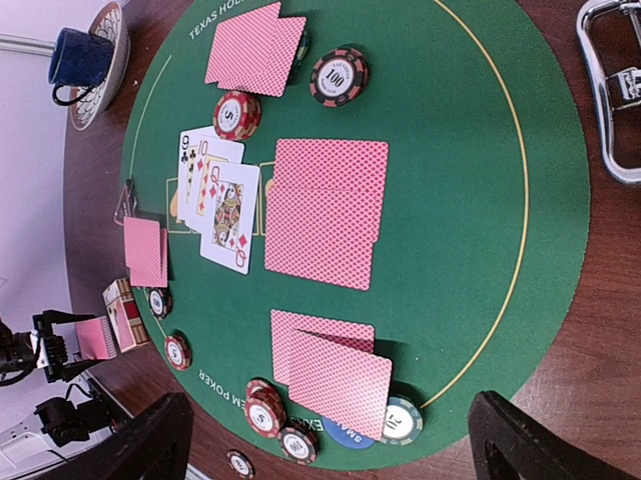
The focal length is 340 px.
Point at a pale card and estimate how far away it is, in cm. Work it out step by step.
Pixel: (225, 240)
Opposite edges: (223, 265), (236, 164)
Apparent size = sqrt((236 - 223)^2 + (265 - 164)^2) = 102 px
Real size: about 8.7 cm
Depth = focal length * real size / apparent size = 340 * 8.7 / 102 = 29.0 cm
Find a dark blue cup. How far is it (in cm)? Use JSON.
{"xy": [81, 60], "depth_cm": 35.4}
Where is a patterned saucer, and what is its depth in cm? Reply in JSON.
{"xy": [110, 25], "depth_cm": 38.7}
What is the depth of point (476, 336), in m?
0.180
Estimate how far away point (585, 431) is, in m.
0.143
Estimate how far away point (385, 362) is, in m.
0.200
